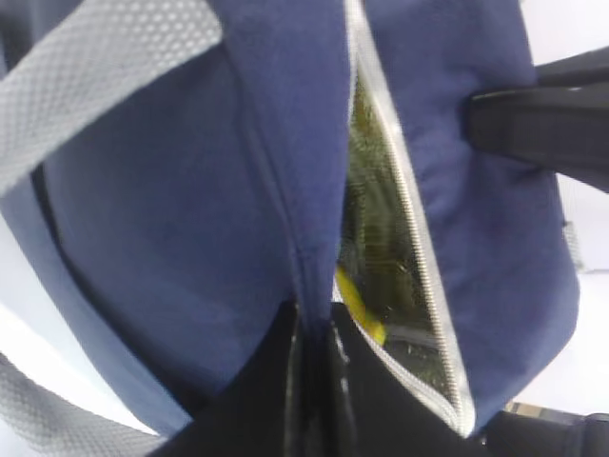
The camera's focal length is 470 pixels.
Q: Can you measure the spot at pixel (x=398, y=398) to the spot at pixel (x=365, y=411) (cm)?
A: 0.7
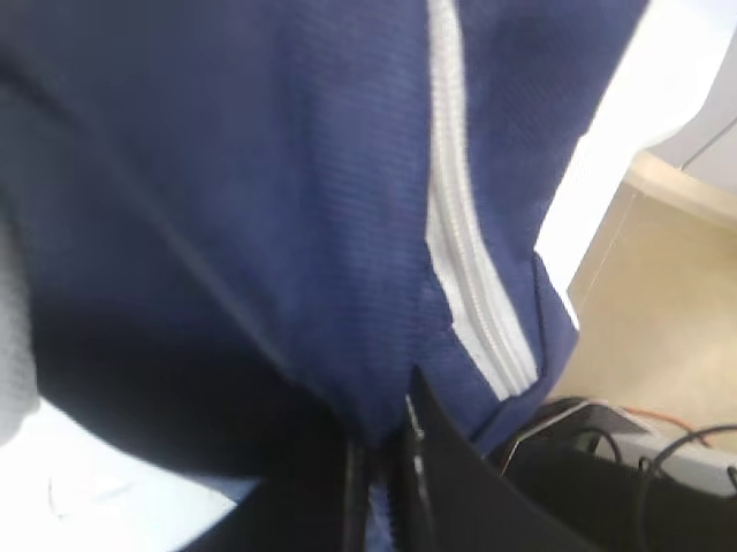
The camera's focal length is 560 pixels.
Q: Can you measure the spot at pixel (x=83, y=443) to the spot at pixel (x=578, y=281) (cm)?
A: 101.5
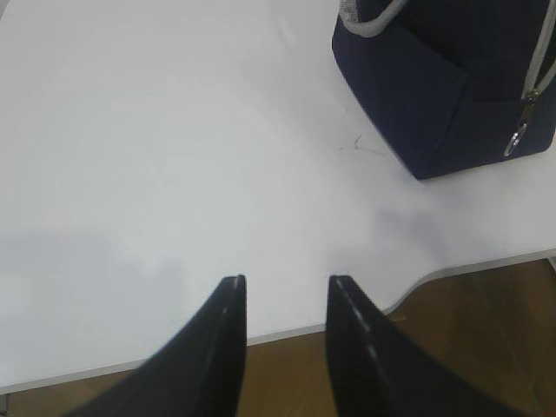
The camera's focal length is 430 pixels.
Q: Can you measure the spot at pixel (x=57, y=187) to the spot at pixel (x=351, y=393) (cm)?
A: 42.2
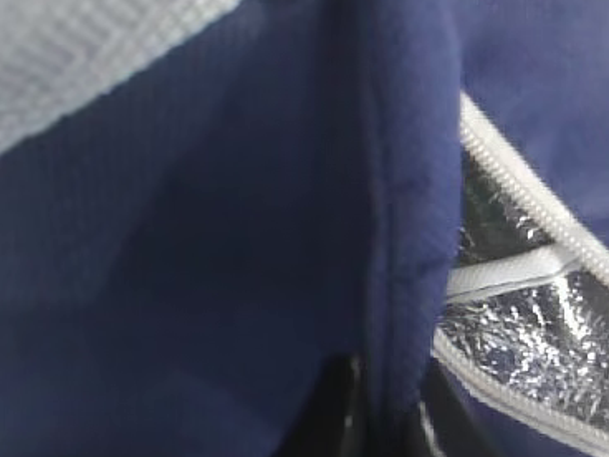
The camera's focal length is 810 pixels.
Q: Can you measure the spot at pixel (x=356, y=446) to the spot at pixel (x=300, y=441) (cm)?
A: 0.7
